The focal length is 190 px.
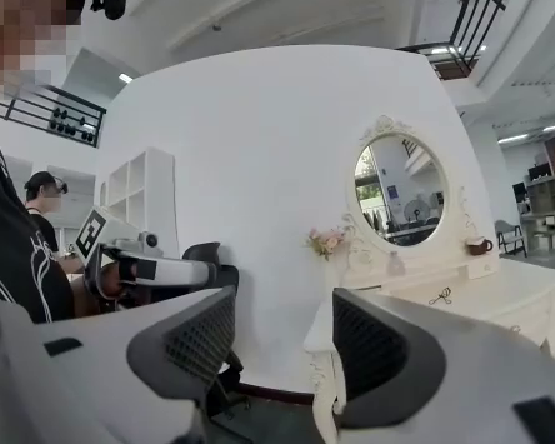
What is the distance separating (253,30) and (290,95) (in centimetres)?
361.4

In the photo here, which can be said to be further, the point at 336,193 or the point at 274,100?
the point at 274,100

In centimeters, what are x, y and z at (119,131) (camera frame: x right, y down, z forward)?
(-206.1, -110.6, 186.0)

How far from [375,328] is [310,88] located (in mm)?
1285

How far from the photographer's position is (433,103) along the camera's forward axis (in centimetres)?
73.6

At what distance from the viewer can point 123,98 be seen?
6.432 feet

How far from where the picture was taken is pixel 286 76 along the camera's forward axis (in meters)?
1.057

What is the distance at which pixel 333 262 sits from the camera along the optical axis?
0.877 metres

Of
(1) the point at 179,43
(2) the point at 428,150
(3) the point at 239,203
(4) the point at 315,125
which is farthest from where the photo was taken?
(1) the point at 179,43

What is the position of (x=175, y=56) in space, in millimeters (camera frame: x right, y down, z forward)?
(-2483, -3853, 3199)

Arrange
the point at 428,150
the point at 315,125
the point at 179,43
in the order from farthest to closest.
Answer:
the point at 179,43, the point at 315,125, the point at 428,150

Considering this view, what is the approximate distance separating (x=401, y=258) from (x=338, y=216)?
373 mm

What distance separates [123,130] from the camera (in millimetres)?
1818

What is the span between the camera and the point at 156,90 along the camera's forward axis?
1.608 m

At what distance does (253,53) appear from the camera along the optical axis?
3.834 ft

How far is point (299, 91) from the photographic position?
1024 millimetres

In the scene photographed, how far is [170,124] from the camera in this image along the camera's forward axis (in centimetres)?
145.4

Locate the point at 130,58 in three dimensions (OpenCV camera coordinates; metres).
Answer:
(-3.375, -3.570, 2.682)

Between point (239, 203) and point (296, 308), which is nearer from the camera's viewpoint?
point (296, 308)

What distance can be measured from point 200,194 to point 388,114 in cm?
129.6

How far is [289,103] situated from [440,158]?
92.2cm

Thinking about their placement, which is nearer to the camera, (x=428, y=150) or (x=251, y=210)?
(x=428, y=150)

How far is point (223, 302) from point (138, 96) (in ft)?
9.457
